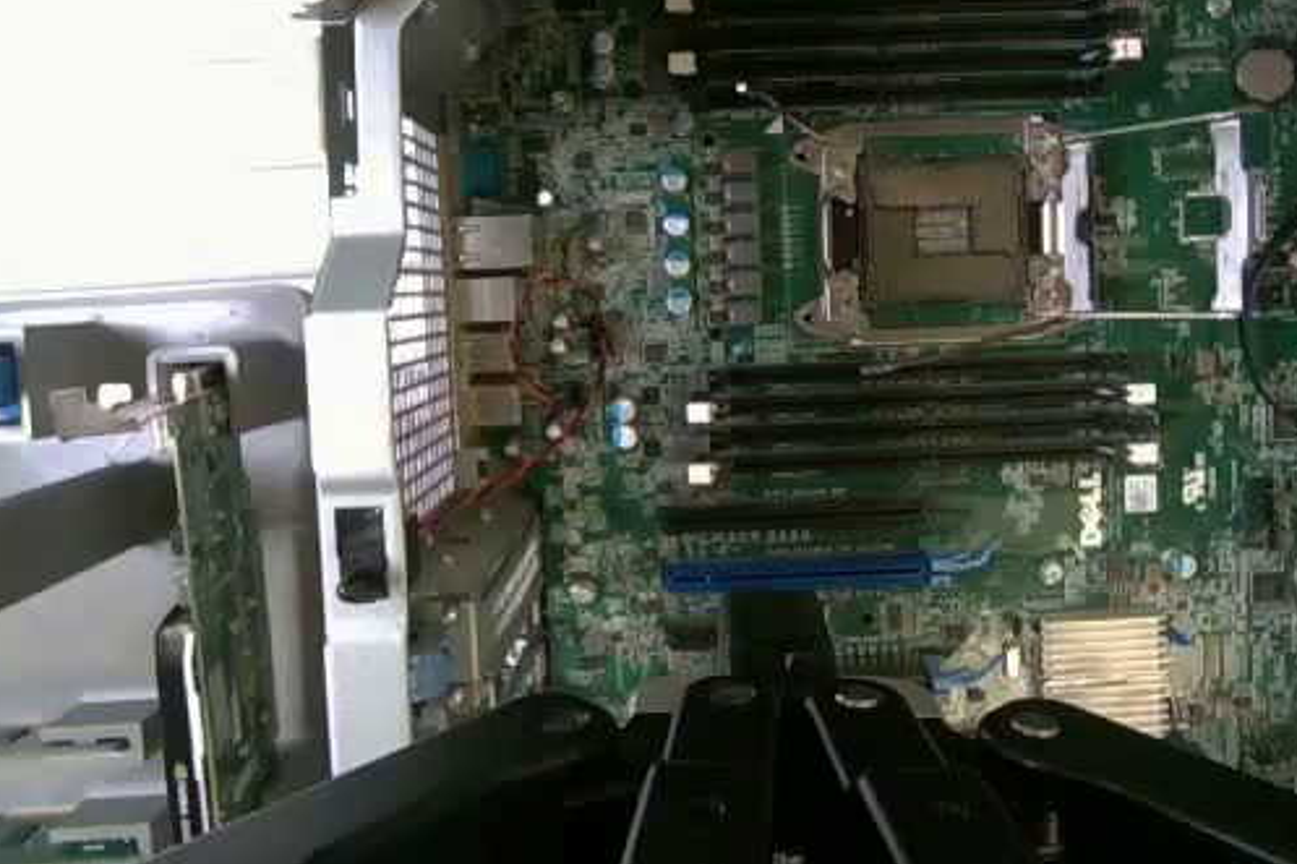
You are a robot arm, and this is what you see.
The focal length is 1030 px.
Gust hitting the cpu socket on its outward-facing side: would it move left or right in the photo?
A) right
B) left
=> B) left
If arms enter from the left and right edges of the photo and the nearer arm always does the grasp, should the left arm take the cpu socket?
A) no
B) yes
=> A) no
Would taping a card over the left half of the image leave the green motherboard at (1034, 489) mostly uncovered?
A) yes
B) no
=> A) yes
